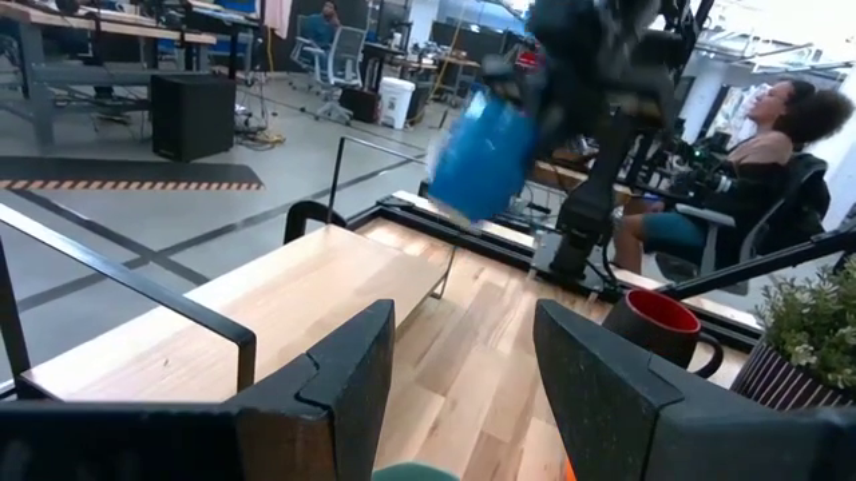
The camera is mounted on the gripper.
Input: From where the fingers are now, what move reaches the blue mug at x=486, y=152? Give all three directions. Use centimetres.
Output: 3.7 to the right; 0.1 up; 28.9 forward
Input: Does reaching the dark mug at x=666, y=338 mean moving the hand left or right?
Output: right
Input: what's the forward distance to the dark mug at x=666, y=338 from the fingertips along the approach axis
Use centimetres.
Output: 30.6
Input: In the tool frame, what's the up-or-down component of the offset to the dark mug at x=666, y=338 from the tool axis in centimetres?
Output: 19.9 down
